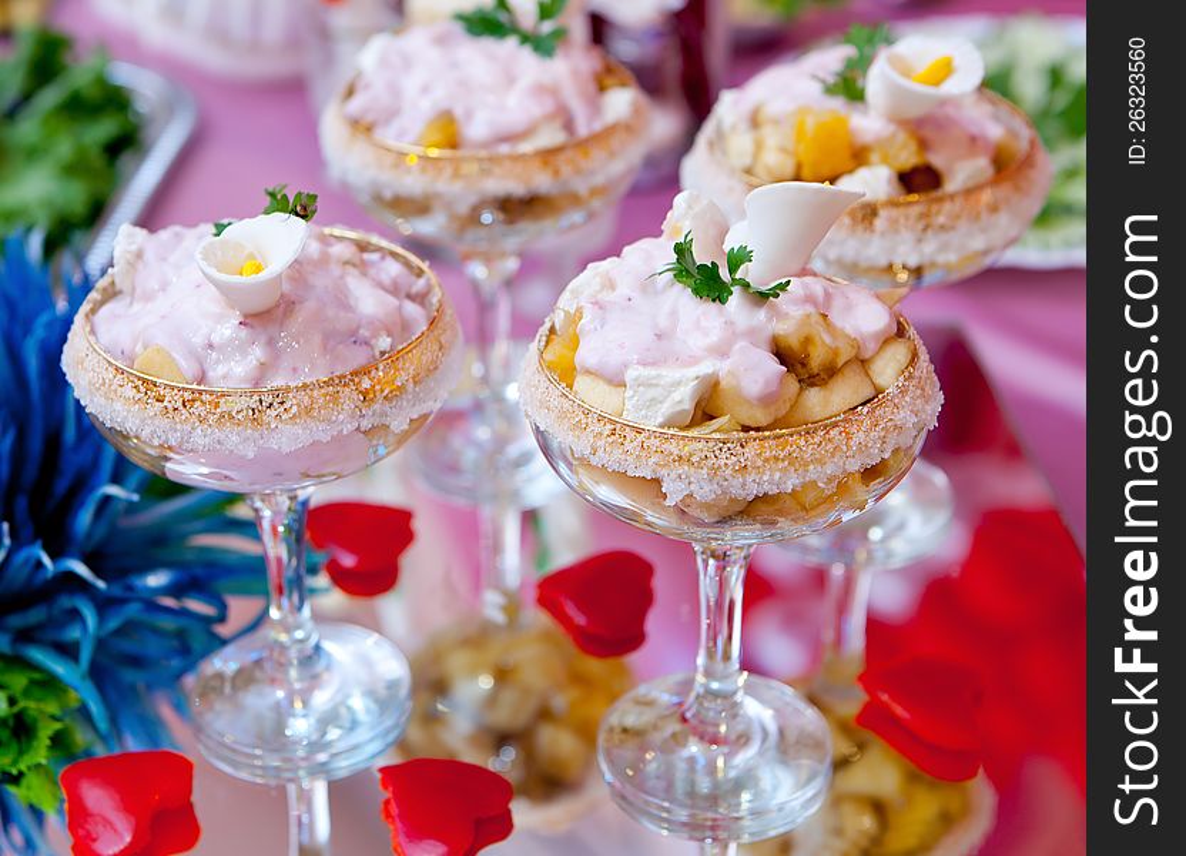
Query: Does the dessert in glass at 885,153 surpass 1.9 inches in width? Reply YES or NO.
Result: YES
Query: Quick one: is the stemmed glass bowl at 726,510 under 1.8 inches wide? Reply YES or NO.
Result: NO
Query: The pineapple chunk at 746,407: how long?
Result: 0.8 inches
